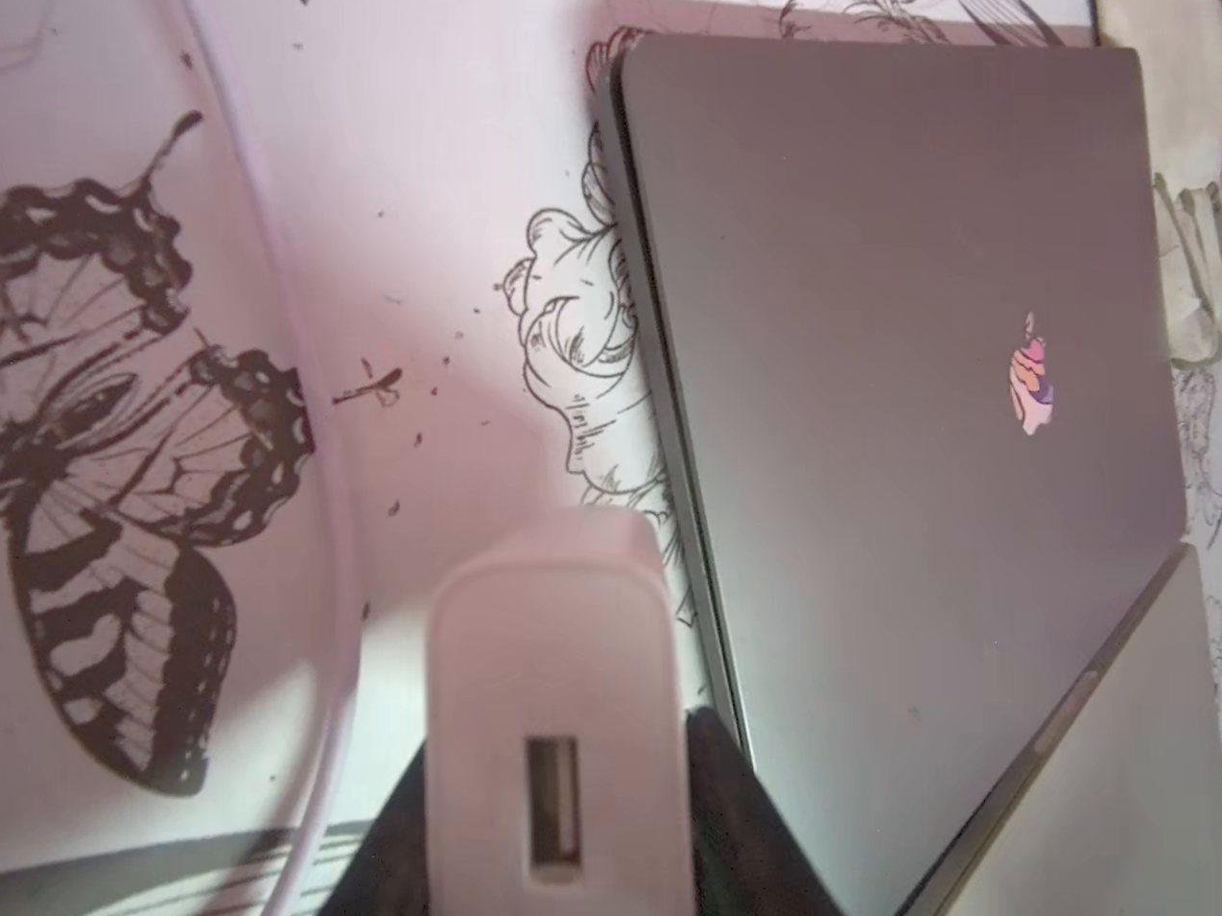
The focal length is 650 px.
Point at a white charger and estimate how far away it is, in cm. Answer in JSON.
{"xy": [509, 822], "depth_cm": 6.3}
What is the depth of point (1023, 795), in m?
0.215
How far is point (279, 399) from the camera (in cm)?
10.4
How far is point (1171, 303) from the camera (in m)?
0.309
